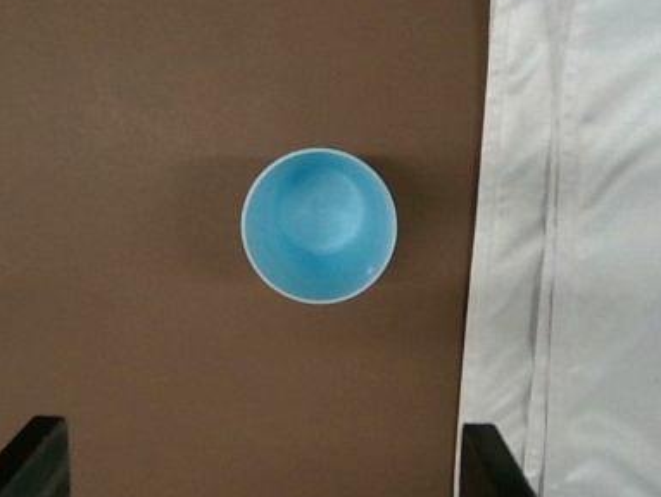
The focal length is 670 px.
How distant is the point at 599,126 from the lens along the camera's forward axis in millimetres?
397

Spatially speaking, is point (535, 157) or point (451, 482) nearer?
point (535, 157)

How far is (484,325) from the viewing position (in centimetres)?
41.7

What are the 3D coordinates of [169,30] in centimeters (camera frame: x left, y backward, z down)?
(9.7, -39.3, -13.2)

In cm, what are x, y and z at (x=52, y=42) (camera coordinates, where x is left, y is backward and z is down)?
(17.0, -39.4, -12.6)

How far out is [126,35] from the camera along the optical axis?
39.4 centimetres

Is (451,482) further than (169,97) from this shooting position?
Yes

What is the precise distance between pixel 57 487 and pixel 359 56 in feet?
1.013

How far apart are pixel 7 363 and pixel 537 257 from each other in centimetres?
33.8

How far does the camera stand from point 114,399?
426mm

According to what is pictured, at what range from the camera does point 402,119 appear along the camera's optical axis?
40.1 cm

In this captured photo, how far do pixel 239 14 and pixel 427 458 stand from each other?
29.8 cm

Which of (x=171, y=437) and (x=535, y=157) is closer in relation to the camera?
(x=535, y=157)

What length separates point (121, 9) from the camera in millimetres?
391

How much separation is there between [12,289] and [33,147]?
9.0 cm

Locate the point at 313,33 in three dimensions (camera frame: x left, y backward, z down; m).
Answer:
(0.010, -0.393, -0.129)

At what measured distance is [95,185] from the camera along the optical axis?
407 mm

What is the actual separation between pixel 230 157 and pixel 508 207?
171 millimetres

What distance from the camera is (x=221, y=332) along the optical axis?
1.378 ft

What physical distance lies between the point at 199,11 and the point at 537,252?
25.1 centimetres

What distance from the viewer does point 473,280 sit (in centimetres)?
41.3
